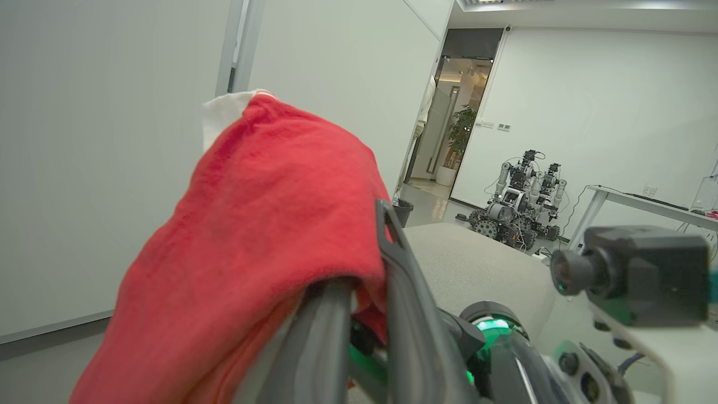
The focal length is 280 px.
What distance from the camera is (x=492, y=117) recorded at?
3879 millimetres

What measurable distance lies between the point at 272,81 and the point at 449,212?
9.609 feet

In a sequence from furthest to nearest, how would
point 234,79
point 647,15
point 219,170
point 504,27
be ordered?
1. point 504,27
2. point 647,15
3. point 234,79
4. point 219,170

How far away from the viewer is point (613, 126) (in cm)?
304.5

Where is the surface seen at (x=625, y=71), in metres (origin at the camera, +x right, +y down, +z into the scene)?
(3.053, -1.399, 3.005)

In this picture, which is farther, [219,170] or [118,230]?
[118,230]

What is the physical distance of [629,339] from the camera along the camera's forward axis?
0.089m

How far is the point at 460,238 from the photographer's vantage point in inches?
41.56

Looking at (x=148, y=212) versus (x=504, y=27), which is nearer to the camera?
(x=148, y=212)

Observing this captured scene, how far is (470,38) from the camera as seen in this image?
417.0cm

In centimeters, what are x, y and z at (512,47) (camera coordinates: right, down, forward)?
(214.6, -204.6, 378.0)

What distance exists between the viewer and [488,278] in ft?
2.522

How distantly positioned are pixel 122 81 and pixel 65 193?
25.4 cm

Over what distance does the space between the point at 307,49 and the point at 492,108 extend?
3.743 metres

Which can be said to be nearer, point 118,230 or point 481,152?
point 118,230

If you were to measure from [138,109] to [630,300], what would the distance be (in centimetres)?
78.4

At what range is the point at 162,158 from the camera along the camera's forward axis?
2.115 feet

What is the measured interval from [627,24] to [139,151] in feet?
15.361

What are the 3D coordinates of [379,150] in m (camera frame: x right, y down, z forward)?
(0.095, -0.206, 1.313)

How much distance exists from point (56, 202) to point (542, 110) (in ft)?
14.257

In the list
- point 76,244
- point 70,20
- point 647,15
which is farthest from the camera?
point 647,15

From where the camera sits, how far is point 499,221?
7.879 feet

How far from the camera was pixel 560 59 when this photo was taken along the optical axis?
3421 mm
